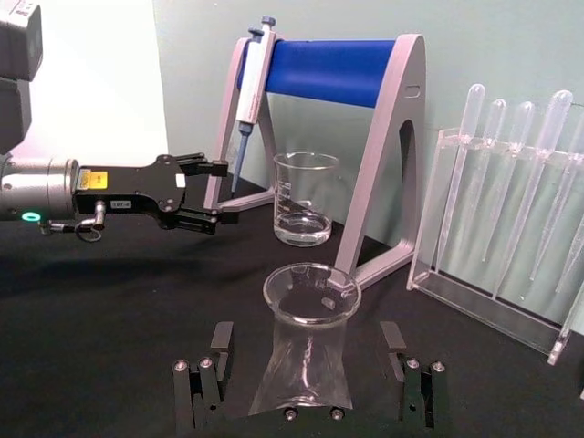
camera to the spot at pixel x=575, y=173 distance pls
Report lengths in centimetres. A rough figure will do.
33
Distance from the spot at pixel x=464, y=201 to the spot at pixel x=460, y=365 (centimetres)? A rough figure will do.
19
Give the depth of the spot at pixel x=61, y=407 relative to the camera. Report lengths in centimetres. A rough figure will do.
27
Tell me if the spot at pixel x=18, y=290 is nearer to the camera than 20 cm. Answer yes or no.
No.
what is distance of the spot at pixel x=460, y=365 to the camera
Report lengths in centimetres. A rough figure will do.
32
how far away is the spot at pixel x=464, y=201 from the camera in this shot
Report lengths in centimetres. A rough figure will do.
42
